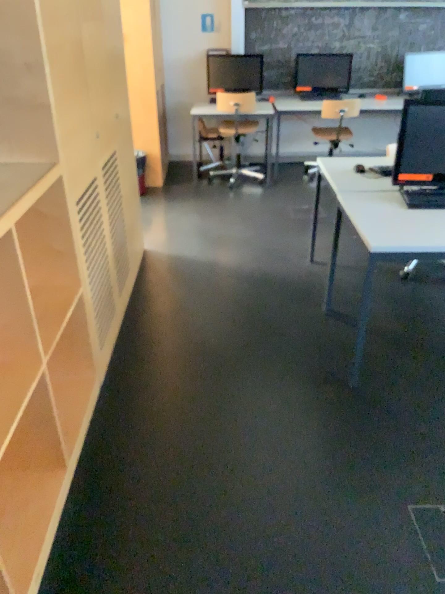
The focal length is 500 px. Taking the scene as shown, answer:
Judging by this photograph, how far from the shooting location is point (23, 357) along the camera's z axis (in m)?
1.62

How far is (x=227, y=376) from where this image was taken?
2455mm

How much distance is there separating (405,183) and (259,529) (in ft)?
5.49

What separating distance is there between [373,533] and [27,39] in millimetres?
2020

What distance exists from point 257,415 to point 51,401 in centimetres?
89

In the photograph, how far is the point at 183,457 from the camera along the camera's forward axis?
200cm

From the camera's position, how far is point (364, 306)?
219cm

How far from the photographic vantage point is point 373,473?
1923 mm

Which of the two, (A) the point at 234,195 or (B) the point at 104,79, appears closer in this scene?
(B) the point at 104,79

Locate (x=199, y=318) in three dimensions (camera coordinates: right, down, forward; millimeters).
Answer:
(-130, 160, 2934)

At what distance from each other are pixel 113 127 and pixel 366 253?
1.72 m

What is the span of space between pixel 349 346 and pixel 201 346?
2.61 feet

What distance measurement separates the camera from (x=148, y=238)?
157 inches

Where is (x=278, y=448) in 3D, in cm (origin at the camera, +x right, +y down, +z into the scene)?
(23, 64, 204)

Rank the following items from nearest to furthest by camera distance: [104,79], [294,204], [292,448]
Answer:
[292,448] → [104,79] → [294,204]

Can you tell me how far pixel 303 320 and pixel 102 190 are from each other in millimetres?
1331

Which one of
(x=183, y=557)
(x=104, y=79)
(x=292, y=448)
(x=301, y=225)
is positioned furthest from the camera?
(x=301, y=225)

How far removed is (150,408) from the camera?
2.25m

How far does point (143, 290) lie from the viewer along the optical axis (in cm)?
323

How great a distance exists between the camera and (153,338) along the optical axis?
2742mm

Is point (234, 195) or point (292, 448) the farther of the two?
point (234, 195)

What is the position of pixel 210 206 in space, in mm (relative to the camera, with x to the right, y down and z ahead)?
(-99, -783, 4672)

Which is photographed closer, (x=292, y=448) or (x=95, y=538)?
(x=95, y=538)
